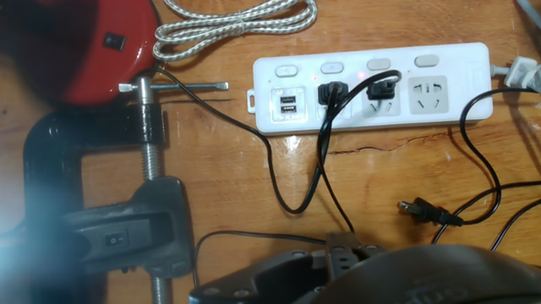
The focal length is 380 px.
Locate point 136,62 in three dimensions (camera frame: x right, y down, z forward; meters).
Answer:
(-0.132, -0.086, 0.364)

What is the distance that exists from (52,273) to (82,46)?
0.209 meters

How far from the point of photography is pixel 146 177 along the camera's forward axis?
358 millimetres

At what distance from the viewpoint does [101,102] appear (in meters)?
0.366

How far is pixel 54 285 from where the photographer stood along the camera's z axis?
337mm

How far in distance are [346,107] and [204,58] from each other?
151 mm

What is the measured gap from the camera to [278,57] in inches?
13.88

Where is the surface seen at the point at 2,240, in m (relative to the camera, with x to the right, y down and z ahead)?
(-0.276, 0.088, 0.387)

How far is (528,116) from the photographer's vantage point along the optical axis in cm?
37.2

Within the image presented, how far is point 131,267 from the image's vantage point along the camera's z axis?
0.381 metres

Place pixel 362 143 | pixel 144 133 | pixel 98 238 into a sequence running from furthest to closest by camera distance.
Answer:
pixel 362 143 → pixel 144 133 → pixel 98 238

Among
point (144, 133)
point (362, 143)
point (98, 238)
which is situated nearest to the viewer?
point (98, 238)

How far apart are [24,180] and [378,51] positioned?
0.351 meters

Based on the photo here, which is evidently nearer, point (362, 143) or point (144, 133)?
point (144, 133)

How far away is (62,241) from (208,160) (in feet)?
0.471

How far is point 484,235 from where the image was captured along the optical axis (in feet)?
1.209

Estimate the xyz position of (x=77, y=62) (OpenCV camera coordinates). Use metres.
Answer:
(-0.189, -0.087, 0.365)

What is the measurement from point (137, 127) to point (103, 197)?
3.38 inches

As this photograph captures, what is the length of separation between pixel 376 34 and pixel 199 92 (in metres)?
0.185

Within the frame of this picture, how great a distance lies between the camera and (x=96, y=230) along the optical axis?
1.083 feet

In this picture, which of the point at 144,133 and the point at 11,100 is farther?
the point at 11,100

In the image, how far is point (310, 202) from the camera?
37.6cm
